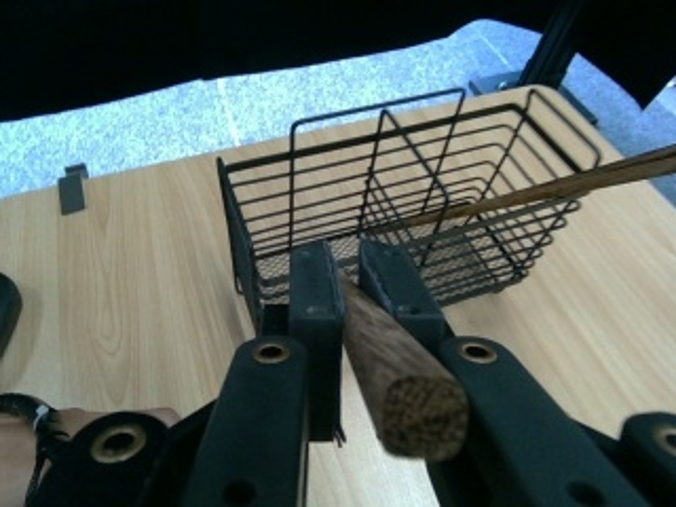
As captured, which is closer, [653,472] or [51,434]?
[653,472]

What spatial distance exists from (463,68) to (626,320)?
1453mm

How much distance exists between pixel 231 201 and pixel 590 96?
1.746 m

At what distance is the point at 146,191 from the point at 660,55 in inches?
51.33

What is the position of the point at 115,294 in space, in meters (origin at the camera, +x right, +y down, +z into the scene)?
(-0.175, 0.032, 0.346)

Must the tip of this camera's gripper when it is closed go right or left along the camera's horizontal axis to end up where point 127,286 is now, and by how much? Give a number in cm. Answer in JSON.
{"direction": "left", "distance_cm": 16.7}

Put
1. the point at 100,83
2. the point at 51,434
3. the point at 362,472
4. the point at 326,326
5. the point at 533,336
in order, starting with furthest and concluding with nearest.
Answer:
the point at 100,83 > the point at 533,336 > the point at 362,472 > the point at 51,434 > the point at 326,326

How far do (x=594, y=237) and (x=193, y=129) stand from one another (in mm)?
1196

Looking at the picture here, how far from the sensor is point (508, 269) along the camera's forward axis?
37.8cm

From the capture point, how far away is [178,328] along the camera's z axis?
1.102 ft

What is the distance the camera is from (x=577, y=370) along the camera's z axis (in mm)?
344

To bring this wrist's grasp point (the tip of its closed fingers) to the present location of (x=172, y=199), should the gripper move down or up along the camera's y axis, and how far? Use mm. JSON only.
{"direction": "up", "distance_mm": 57}

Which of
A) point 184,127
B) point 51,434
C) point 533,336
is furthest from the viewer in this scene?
point 184,127

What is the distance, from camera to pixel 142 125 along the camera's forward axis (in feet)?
4.409

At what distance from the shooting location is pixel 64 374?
307 millimetres

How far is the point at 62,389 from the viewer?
30.2cm

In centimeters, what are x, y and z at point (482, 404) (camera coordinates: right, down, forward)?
(1.9, 2.0, 6.3)

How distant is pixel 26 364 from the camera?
309 millimetres

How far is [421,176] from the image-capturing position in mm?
444

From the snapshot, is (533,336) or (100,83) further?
(100,83)

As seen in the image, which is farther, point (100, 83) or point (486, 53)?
point (486, 53)

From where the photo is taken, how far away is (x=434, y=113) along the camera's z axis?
0.496 m

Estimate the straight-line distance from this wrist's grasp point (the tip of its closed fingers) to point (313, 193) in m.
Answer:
0.317

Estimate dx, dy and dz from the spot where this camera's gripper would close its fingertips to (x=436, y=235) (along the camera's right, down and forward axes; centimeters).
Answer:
(5.2, -1.8, 13.7)

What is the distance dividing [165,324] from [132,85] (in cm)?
103.5

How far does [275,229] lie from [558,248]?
24.3cm

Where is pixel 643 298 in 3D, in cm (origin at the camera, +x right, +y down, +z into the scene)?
(24.3, 3.7, 38.5)
